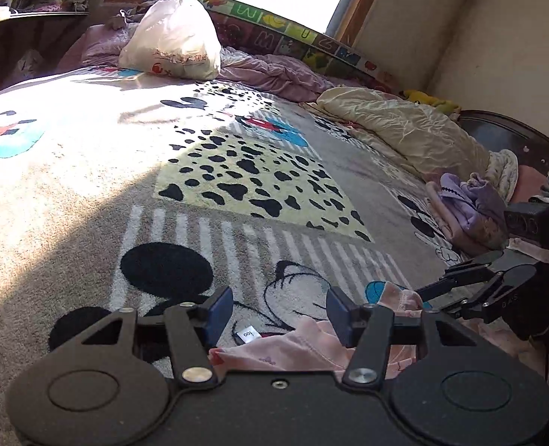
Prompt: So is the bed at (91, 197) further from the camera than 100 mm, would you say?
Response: yes

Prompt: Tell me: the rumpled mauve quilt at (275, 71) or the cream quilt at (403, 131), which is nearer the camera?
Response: the cream quilt

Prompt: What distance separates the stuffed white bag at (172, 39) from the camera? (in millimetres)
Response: approx. 778 mm

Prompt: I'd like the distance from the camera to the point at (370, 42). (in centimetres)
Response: approx. 144.9 cm

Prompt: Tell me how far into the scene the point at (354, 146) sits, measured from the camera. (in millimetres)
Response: approx. 879 mm

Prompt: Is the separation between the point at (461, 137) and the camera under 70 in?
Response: yes

